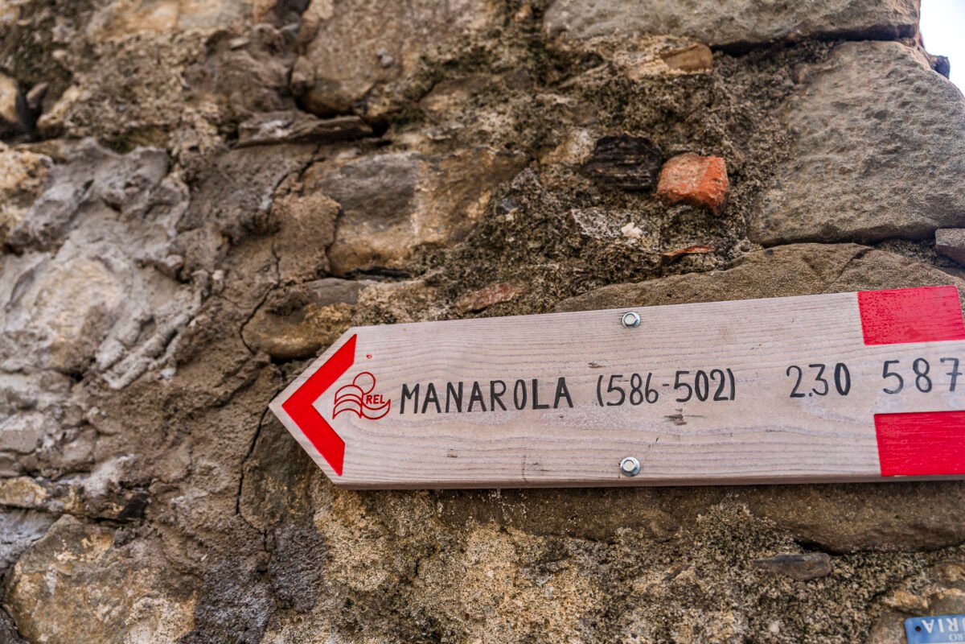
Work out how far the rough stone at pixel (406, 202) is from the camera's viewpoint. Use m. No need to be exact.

0.81

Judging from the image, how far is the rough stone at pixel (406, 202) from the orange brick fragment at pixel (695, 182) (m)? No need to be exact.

0.23

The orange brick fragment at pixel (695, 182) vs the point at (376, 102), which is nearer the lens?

orange brick fragment at pixel (695, 182)

